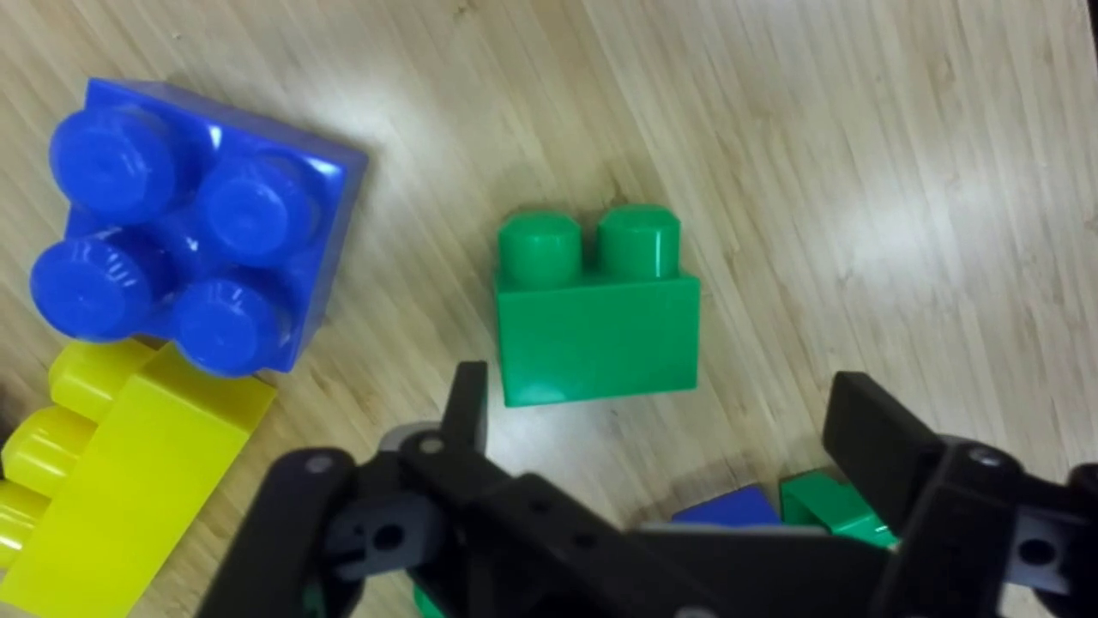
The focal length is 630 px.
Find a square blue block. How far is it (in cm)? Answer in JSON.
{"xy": [192, 222], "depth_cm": 15.8}
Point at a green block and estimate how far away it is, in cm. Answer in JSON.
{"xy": [600, 344], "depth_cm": 19.2}
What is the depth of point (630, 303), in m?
0.19
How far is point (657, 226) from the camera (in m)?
0.19
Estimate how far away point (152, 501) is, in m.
0.19
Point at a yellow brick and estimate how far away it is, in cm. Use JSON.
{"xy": [137, 489], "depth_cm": 19.0}
